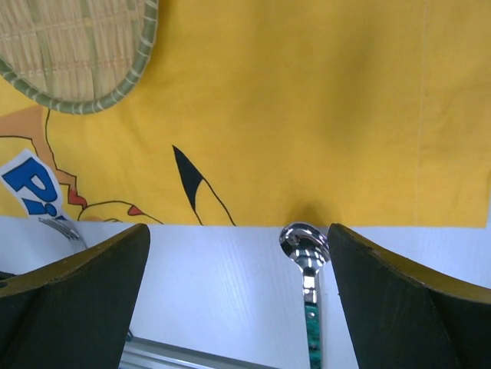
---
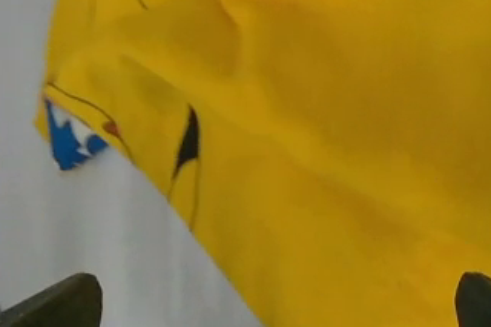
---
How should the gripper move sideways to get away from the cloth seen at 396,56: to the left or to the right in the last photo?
left

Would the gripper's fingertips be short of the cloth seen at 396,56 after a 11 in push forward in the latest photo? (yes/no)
no

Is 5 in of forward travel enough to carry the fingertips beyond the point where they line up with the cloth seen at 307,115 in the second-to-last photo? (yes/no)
yes

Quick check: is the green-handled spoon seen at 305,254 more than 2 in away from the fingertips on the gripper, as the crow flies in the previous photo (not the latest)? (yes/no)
yes

